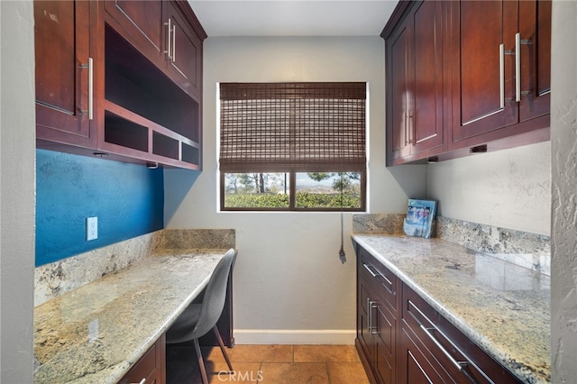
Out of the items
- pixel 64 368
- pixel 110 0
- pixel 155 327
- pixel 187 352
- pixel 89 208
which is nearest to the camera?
pixel 64 368

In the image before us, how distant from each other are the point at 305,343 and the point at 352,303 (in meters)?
0.52

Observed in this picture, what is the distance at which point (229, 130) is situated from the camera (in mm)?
2217

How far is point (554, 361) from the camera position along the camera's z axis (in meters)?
0.42

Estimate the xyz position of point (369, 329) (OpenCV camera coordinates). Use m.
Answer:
(0.56, 0.96, 1.81)

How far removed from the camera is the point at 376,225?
86.3 inches

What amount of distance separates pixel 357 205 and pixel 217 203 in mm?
1226

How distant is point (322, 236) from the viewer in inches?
86.0

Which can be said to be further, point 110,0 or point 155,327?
point 110,0

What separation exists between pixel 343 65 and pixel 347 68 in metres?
0.04

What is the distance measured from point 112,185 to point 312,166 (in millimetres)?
1424

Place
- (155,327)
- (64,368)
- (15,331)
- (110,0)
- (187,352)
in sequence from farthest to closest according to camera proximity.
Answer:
(187,352)
(110,0)
(155,327)
(64,368)
(15,331)

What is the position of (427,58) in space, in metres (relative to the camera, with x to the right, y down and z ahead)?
(0.81, -0.78, 1.51)

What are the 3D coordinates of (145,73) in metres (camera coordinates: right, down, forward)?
(-0.85, -0.70, 1.54)

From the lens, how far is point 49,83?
806 millimetres

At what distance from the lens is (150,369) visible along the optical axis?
886 millimetres

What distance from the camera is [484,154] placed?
5.20 ft

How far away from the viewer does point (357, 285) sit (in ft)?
7.07

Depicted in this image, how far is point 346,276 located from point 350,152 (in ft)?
3.42

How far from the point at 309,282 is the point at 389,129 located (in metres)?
1.43

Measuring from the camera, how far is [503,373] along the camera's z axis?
2.16 ft

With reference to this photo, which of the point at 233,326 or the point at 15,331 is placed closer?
the point at 15,331
